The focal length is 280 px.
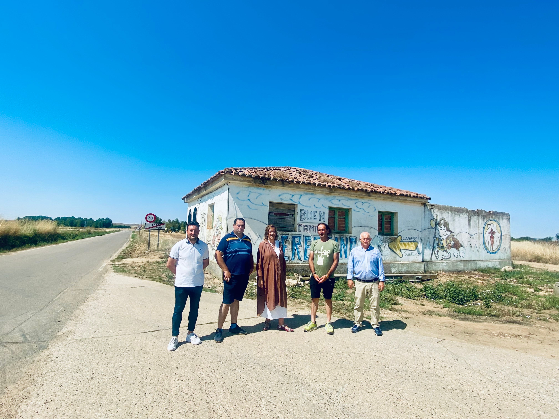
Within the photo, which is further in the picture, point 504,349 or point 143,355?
point 504,349

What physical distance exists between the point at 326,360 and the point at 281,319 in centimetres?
125

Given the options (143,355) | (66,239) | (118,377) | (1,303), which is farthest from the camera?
(66,239)

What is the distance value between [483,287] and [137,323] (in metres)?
10.8

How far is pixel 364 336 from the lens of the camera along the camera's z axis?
450 cm

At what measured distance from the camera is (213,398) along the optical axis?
2652 mm

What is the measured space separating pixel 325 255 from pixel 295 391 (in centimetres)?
227

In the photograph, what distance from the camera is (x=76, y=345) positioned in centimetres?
377

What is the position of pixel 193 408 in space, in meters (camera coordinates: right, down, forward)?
(-0.77, 1.78, 2.51)

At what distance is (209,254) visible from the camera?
12.2 metres

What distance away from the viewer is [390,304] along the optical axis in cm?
698

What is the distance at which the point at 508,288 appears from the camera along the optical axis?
923cm

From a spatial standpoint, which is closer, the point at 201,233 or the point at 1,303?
the point at 1,303

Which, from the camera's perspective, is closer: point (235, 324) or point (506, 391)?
point (506, 391)

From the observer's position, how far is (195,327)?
4.72 m

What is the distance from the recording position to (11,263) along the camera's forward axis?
1175 centimetres

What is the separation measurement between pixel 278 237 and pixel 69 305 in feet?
19.8

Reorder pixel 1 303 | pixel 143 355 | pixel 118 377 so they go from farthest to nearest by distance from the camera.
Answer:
pixel 1 303, pixel 143 355, pixel 118 377

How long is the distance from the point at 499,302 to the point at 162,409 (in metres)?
8.62

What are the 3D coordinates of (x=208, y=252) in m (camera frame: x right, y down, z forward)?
(-1.05, 0.64, 4.13)

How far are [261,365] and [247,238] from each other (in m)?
1.83

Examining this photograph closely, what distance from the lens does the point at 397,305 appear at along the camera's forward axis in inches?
275

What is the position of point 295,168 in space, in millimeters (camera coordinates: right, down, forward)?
(808, -2078, 14273)
